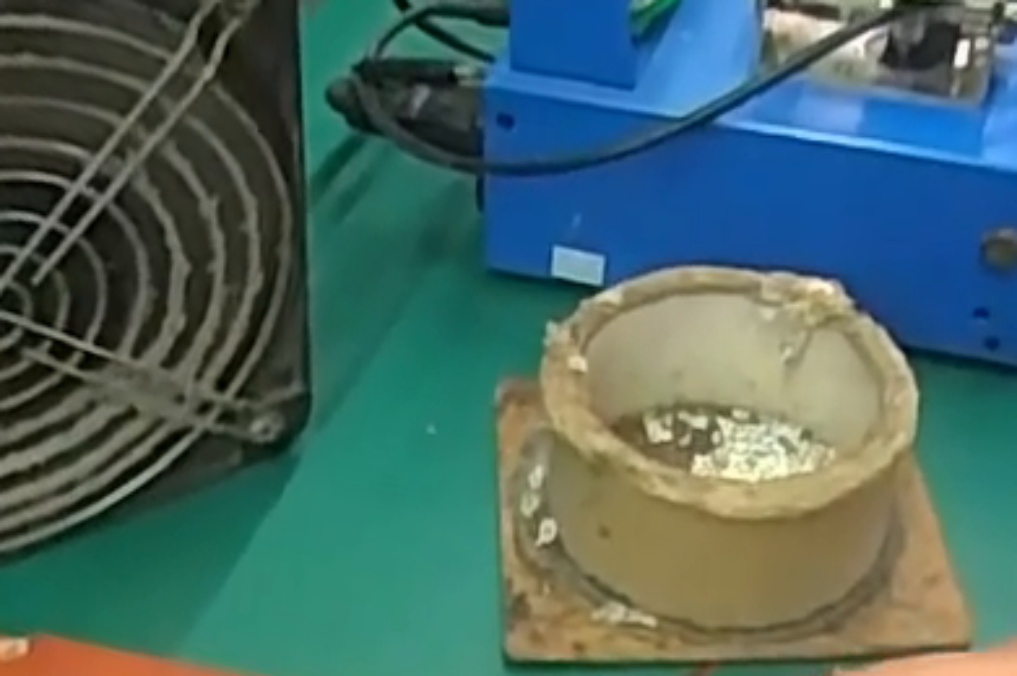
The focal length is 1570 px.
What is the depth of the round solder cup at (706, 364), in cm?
38.1
